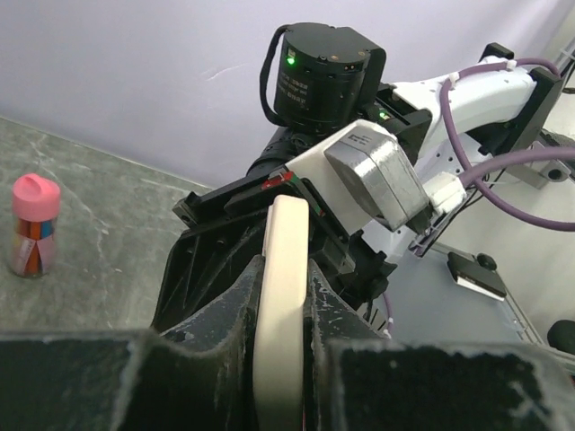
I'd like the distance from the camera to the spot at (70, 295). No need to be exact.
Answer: 0.47 meters
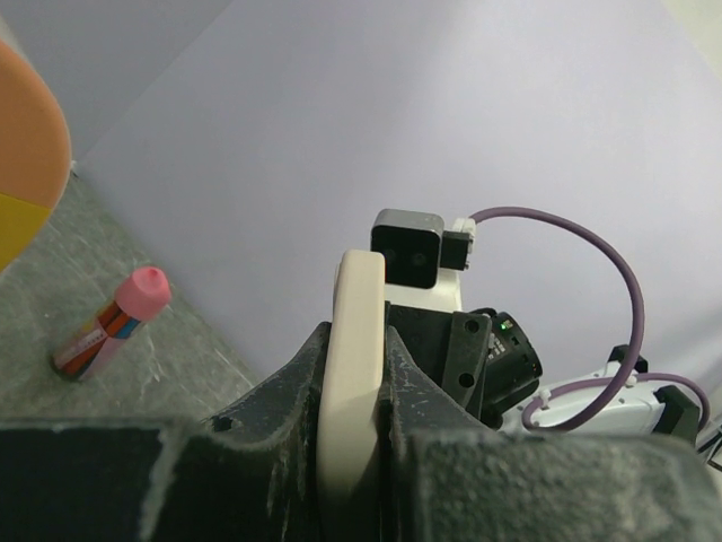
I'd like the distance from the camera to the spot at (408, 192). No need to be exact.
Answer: 0.78 meters
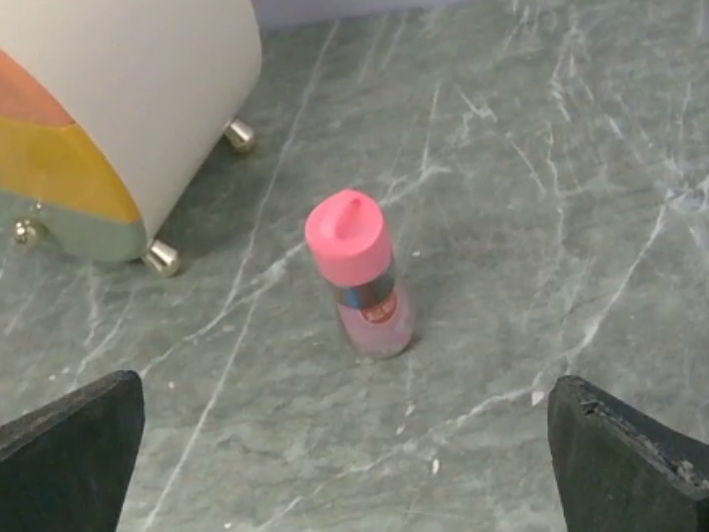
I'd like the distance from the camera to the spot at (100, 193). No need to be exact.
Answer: 0.41 meters
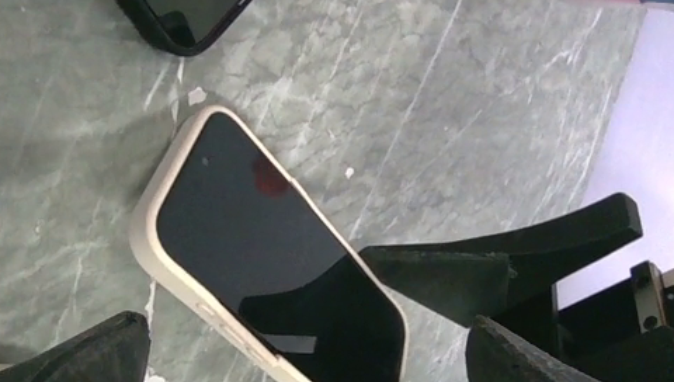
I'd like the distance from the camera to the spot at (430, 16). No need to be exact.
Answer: 0.34 meters
